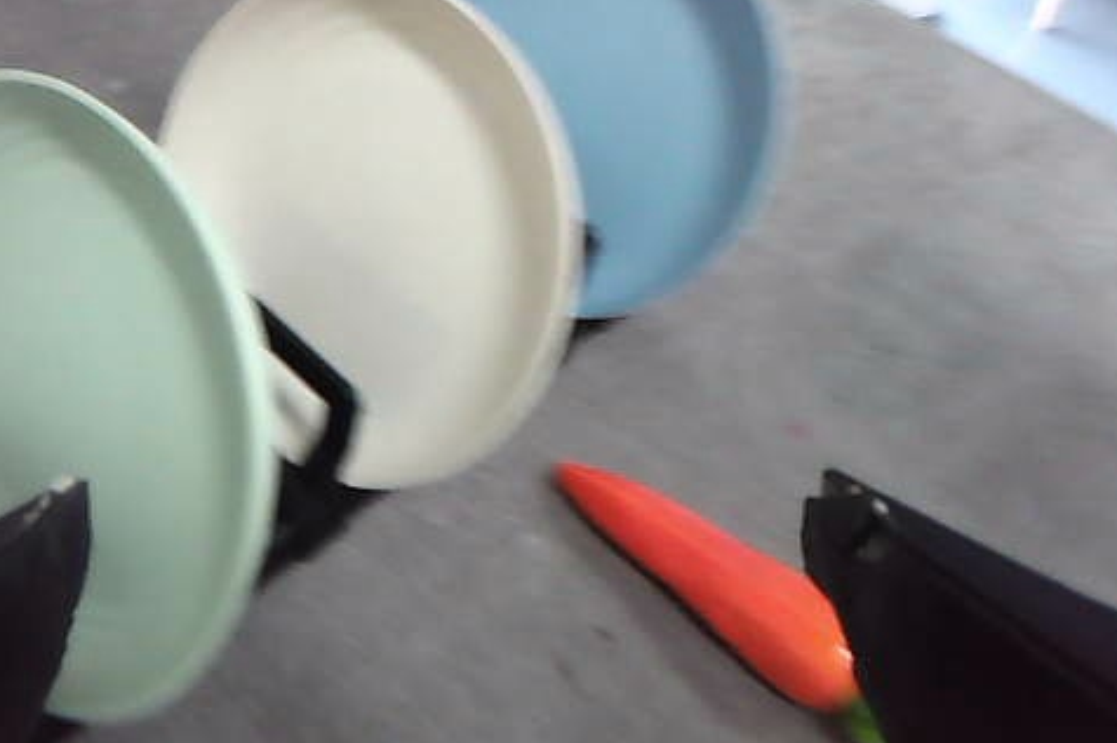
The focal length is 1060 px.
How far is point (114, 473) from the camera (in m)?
0.363
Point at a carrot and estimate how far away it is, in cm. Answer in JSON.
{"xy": [753, 598], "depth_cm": 42.3}
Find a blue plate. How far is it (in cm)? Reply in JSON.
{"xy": [633, 12], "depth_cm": 50.4}
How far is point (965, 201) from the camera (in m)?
0.699
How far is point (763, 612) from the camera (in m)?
0.419
